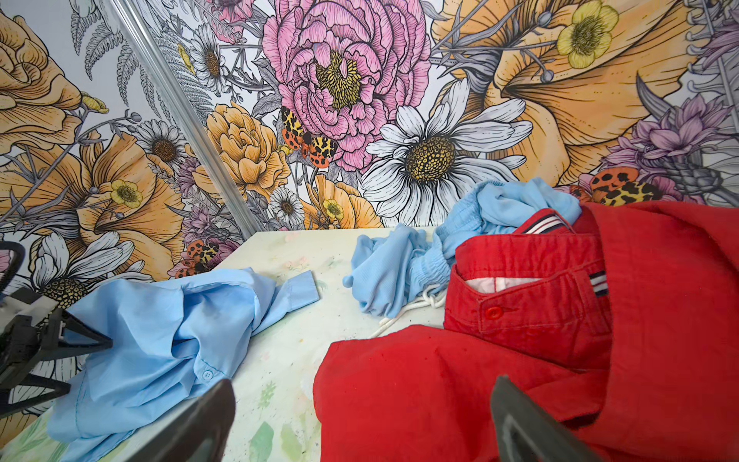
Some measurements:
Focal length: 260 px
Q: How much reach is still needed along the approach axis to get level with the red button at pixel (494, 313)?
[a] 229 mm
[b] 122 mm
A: b
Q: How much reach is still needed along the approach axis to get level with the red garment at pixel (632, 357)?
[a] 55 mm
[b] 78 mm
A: a
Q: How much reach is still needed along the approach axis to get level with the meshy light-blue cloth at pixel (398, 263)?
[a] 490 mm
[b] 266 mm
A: b
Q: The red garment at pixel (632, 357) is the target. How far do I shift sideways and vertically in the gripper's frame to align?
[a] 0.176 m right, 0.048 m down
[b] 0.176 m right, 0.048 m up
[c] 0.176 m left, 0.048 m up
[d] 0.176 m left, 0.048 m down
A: a
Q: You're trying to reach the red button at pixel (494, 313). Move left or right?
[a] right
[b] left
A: a
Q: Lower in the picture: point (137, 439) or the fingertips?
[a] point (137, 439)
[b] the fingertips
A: a
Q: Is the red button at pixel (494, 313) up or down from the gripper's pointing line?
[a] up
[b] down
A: b
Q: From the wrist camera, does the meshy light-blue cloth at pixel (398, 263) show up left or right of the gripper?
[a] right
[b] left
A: a
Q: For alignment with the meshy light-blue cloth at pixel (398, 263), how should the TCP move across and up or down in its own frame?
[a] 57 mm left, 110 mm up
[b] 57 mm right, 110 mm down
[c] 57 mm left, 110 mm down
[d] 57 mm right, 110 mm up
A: b
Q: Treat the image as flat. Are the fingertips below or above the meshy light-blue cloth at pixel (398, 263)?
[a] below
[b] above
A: a
